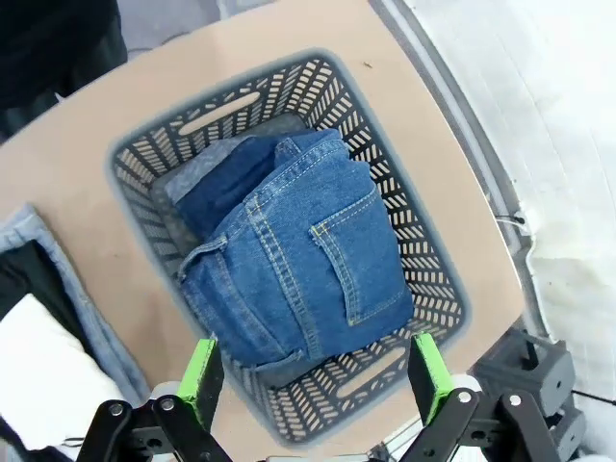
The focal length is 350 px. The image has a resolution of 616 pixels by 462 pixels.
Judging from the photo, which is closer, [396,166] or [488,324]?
[396,166]

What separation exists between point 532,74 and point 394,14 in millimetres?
781

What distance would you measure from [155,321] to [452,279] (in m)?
0.315

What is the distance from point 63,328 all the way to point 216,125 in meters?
0.254

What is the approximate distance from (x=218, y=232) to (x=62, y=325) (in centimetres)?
19.3

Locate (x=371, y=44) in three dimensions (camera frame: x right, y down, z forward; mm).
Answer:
(92, -267, 441)

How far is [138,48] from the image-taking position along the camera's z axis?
1181 millimetres

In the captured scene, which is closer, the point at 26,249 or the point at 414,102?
the point at 26,249

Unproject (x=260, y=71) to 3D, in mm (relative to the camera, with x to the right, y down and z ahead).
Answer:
(-39, -136, 271)

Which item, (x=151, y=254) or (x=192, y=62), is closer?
(x=151, y=254)

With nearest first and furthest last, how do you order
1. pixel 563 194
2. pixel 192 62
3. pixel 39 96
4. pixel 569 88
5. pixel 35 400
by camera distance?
pixel 35 400 < pixel 192 62 < pixel 39 96 < pixel 569 88 < pixel 563 194

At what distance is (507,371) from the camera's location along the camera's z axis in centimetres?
127.4

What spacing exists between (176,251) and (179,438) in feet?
0.940

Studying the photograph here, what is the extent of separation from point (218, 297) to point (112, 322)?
17.7cm

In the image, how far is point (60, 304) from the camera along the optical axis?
0.273m

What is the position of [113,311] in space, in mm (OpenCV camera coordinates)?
(-217, 89, 342)

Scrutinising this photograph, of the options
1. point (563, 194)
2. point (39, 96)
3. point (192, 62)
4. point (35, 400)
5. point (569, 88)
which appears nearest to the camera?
point (35, 400)

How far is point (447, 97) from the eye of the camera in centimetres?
154.5

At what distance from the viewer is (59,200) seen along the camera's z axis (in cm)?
33.0

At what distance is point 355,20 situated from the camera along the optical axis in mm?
438

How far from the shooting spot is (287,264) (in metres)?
0.261

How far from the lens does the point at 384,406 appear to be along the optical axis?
0.420m

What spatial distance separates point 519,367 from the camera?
1.395m
